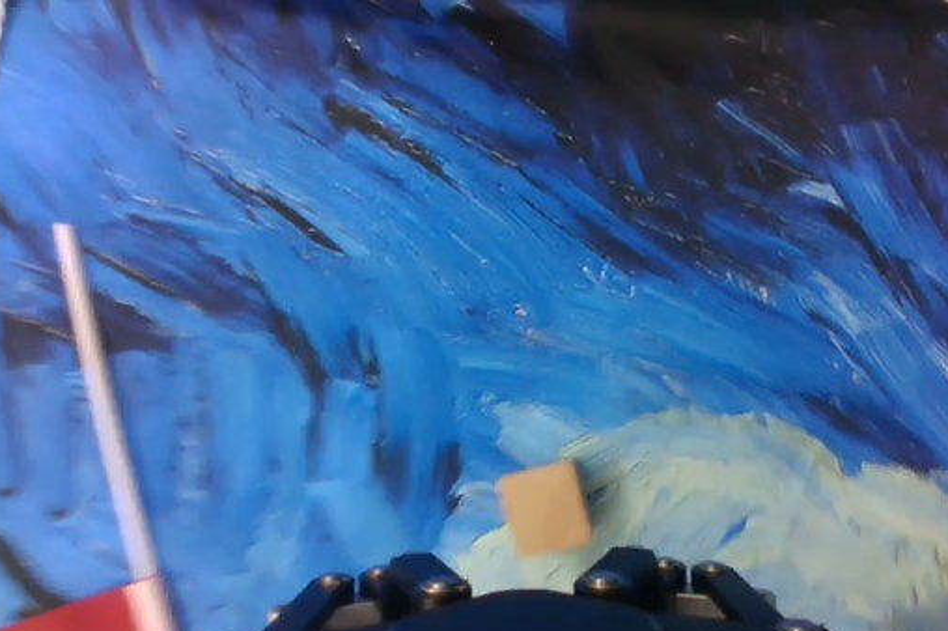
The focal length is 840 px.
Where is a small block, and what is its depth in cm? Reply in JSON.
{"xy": [542, 497], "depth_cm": 32.0}
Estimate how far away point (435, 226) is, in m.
0.34
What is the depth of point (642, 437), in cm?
33.2
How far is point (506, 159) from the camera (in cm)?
34.2
